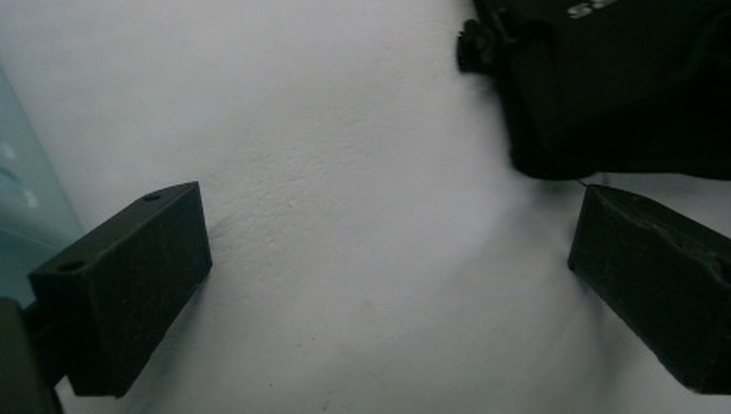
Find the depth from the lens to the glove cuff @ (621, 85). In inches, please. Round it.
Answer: 3 in
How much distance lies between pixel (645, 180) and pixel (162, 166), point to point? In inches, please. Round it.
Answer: 5 in
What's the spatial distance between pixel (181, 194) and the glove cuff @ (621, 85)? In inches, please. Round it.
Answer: 4 in
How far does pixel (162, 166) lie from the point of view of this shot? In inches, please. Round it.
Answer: 4 in
